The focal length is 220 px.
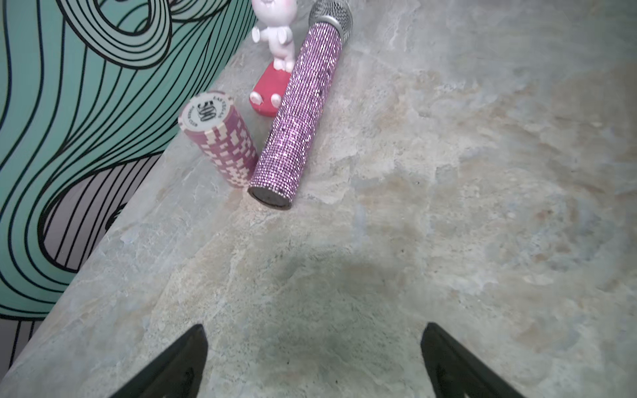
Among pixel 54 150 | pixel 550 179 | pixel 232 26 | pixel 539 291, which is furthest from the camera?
pixel 232 26

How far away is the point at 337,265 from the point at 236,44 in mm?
380

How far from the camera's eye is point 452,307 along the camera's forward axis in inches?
5.79

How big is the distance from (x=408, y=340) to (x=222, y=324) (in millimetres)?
127

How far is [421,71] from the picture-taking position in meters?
0.250

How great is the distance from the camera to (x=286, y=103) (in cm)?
20.1

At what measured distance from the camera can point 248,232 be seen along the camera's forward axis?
19.0 cm

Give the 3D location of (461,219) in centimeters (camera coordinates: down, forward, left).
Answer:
(1.2, 17.2, -11.4)

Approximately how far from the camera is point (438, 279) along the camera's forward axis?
15.5cm

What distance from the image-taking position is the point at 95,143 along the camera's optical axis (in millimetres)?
230

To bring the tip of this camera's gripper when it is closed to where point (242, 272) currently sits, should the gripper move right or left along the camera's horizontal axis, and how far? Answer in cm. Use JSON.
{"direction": "left", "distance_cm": 5.6}

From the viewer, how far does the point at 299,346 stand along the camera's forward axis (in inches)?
5.82

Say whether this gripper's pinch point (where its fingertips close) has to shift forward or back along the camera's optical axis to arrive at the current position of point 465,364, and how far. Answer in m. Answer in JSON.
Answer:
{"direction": "back", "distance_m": 0.027}

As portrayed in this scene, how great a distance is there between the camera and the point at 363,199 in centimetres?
18.9

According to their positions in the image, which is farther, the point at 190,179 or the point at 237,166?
the point at 190,179

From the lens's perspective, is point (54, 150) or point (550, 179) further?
point (54, 150)

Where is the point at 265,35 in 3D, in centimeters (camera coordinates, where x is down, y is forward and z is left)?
(-16.6, 23.5, 5.1)

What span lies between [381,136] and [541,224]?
0.450ft

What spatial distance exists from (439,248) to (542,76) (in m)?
0.216

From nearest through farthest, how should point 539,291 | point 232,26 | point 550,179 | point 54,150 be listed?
point 539,291 < point 550,179 < point 54,150 < point 232,26

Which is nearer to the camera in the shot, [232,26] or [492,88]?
[492,88]

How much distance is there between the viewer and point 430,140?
20.7cm

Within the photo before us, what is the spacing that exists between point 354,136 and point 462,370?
18.7cm

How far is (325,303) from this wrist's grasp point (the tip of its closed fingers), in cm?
6.5

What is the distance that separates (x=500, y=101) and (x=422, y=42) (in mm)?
116

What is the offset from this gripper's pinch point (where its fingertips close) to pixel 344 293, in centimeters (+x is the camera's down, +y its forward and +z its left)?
(1.0, 6.3, -2.1)

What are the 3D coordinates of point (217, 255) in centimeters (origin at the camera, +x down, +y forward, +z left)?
(4.1, 18.5, 8.1)
